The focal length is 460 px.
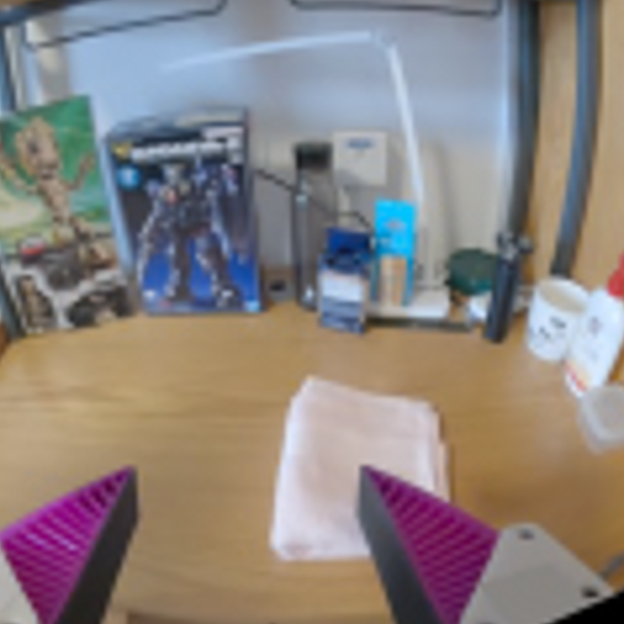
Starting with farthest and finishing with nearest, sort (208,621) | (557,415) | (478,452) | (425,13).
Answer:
1. (425,13)
2. (557,415)
3. (478,452)
4. (208,621)

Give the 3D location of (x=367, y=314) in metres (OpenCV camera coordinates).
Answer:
(0.086, 0.004, 0.708)

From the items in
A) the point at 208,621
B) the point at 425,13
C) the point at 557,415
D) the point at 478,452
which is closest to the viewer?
the point at 208,621

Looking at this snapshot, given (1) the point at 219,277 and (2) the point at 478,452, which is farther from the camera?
(1) the point at 219,277

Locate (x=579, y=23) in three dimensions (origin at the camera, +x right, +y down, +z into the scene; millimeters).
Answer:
(387, -377, 450)

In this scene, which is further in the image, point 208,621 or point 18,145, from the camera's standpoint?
point 18,145

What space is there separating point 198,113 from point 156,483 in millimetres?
513

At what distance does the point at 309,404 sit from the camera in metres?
0.492

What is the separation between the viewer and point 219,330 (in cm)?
69.3

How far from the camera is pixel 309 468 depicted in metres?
0.429

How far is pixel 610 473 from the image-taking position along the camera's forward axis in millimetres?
442

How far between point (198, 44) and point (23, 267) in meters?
0.456

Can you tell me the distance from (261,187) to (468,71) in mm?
415

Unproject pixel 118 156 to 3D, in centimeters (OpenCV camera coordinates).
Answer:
(-25.3, -21.0, 55.6)

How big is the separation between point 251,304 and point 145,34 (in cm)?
48.0

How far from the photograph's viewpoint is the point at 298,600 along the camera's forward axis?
14.14 inches

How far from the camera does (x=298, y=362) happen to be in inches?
25.00

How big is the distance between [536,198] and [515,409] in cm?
40.2

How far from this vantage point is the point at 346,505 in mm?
406

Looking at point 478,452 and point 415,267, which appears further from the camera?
point 415,267

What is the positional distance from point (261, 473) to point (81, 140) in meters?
0.510

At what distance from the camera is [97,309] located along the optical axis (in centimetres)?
69.4

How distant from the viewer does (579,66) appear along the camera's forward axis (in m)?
0.487
